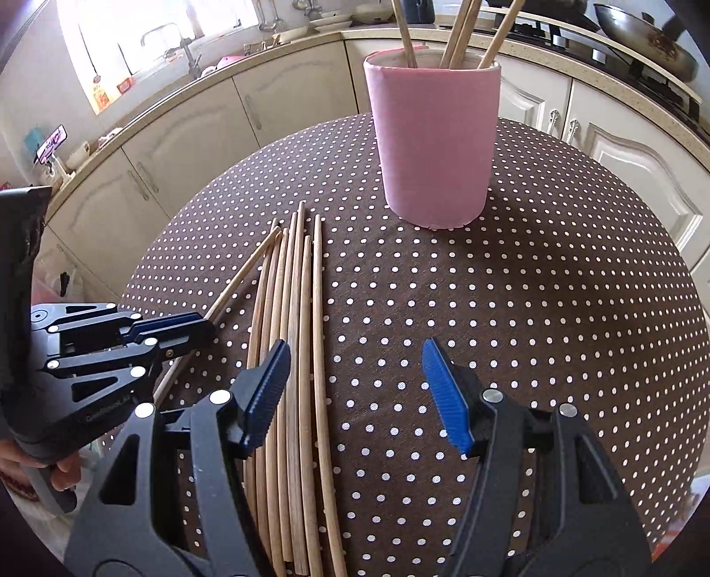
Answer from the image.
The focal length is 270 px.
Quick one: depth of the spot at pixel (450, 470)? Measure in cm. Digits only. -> 9.5
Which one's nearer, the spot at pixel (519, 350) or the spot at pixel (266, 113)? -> spot at pixel (519, 350)
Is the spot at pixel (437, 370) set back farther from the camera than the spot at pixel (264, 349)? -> No.
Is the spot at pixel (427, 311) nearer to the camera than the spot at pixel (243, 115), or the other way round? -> spot at pixel (427, 311)
